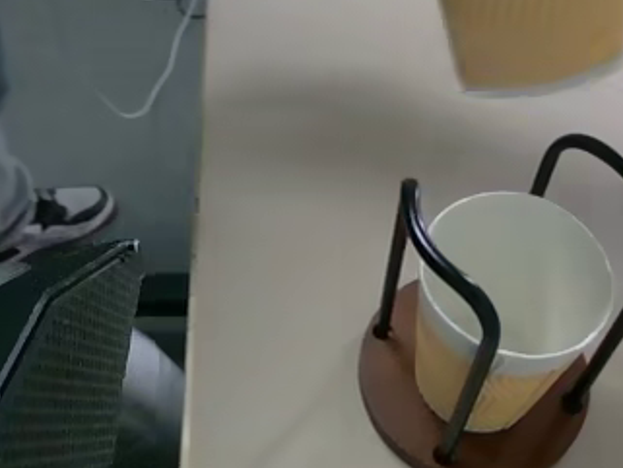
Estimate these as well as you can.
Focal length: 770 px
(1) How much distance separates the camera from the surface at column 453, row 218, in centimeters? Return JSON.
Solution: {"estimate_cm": 29.3}
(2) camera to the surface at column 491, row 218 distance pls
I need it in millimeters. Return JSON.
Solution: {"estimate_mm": 297}
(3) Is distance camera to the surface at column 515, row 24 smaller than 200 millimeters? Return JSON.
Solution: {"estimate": false}
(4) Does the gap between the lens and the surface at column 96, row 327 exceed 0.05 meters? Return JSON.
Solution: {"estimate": true}
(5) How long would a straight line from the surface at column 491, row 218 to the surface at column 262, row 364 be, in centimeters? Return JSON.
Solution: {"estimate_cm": 13.1}
